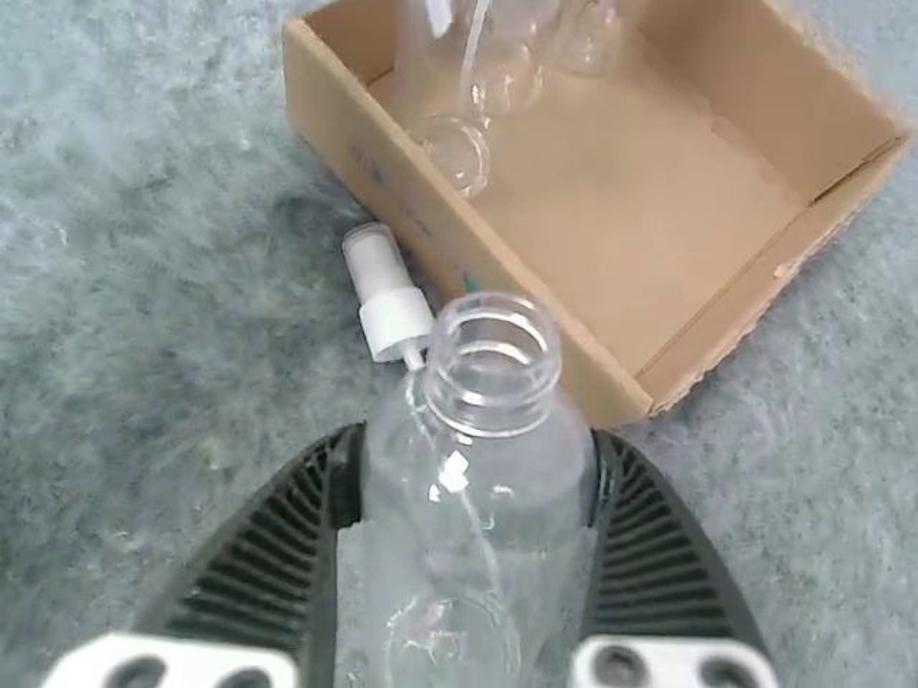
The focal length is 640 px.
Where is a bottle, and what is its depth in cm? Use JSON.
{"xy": [479, 479], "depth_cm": 11.4}
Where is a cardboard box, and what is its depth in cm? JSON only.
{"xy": [664, 192], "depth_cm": 26.7}
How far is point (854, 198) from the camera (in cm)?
22.3
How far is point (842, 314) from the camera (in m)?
0.27
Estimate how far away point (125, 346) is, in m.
0.21
